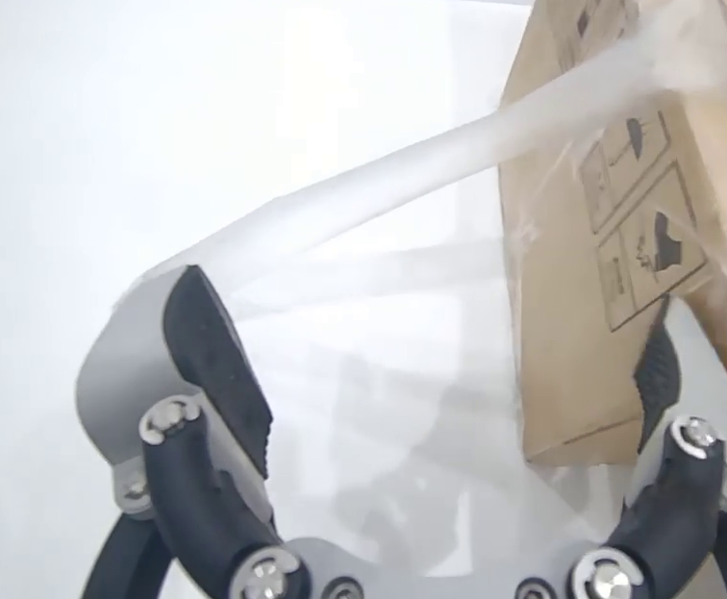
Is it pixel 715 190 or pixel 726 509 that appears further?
pixel 715 190

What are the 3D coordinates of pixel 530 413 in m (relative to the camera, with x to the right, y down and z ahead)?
(0.082, 0.057, 0.220)

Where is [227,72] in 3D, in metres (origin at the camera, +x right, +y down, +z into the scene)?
(-0.095, -0.159, 0.328)

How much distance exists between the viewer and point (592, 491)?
0.714 ft

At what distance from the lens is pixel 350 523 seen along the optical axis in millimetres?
213

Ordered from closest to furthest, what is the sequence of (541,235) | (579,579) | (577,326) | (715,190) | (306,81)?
1. (579,579)
2. (715,190)
3. (577,326)
4. (541,235)
5. (306,81)

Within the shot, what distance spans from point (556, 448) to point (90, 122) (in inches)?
12.97

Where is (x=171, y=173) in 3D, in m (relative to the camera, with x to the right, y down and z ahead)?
(-0.115, -0.076, 0.291)

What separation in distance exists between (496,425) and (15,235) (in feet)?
0.912

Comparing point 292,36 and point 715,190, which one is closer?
point 715,190

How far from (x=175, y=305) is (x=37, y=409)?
18.2 cm

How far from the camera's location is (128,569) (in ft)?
0.258

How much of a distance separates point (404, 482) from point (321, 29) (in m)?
0.328

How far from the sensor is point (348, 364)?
24.3 centimetres

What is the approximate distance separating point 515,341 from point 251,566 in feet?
0.669

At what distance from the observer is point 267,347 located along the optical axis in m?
0.247

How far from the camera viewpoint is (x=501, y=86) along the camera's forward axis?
33.4cm

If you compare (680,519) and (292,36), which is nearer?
(680,519)

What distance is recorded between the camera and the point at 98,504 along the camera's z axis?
21.7cm

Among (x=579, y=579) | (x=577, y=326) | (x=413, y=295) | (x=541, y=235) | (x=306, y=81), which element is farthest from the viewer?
(x=306, y=81)

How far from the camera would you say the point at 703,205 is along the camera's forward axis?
10.4 centimetres

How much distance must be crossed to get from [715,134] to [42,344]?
0.965ft

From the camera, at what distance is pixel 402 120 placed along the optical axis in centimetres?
31.5
